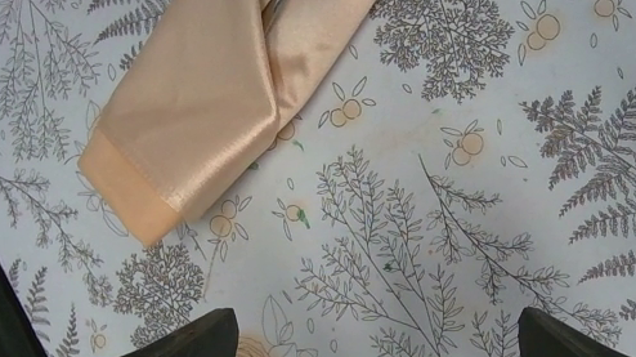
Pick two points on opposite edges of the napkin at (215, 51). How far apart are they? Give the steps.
Physical size ≈ 8.3 cm
Endpoints: (163, 17), (301, 107)
Size in the image = √((301 - 163)² + (107 - 17)²) = 165 px
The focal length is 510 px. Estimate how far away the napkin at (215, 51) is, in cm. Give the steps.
Depth = focal length · physical size / size in the image = 510 · 8.3 / 165 = 25.7 cm
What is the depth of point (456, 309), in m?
0.237
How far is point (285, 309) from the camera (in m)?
0.259
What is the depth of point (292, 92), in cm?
23.5
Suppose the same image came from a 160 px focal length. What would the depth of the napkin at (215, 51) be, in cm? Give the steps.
Depth = focal length · physical size / size in the image = 160 · 8.3 / 165 = 8.0 cm
